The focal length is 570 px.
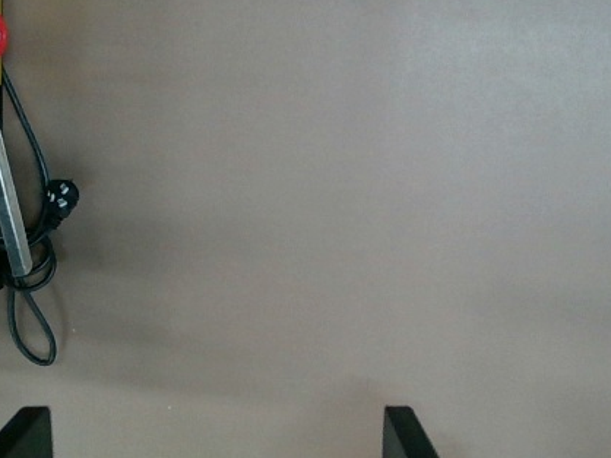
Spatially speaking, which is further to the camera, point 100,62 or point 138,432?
point 138,432

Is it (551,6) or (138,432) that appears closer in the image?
(551,6)

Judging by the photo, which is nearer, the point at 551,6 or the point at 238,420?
the point at 551,6

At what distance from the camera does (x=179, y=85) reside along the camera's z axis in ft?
1.880

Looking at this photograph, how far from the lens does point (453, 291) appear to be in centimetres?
63.8

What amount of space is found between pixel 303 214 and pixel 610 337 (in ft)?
1.227

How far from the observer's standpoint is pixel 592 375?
668mm

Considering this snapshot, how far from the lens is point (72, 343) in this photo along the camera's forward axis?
2.146 ft

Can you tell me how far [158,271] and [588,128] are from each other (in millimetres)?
481

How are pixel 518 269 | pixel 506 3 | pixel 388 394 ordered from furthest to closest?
pixel 388 394, pixel 518 269, pixel 506 3

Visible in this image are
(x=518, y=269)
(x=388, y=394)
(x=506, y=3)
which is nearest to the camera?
(x=506, y=3)

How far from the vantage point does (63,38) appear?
22.02 inches

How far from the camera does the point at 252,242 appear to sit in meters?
0.620

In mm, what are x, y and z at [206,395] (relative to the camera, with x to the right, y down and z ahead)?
(-117, 197, 671)

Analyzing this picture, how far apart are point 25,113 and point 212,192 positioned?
214mm

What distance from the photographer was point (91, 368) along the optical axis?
66.1cm

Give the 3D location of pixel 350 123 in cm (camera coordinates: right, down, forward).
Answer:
(4.6, -10.9, 58.7)

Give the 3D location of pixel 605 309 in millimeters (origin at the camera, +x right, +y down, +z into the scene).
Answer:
(332, 89, 646)

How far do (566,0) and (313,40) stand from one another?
0.250m

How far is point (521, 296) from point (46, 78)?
562 mm

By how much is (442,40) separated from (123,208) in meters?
0.377

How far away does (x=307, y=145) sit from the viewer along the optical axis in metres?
0.591

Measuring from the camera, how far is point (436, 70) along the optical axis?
574 millimetres
